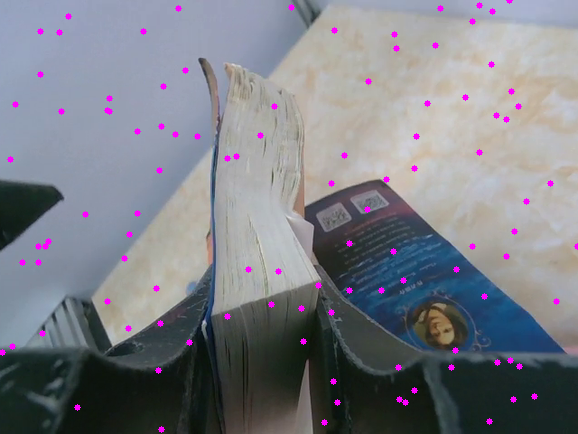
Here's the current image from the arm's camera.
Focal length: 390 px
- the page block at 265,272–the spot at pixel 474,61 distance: 20.4 inches
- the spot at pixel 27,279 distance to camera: 26.7 inches
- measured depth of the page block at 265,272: 4.0 inches
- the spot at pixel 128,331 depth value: 23.9 inches
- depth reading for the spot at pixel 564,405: 1.3 inches
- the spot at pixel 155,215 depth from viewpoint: 30.5 inches
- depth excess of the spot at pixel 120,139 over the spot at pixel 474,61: 6.6 inches
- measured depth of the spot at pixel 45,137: 23.7 inches
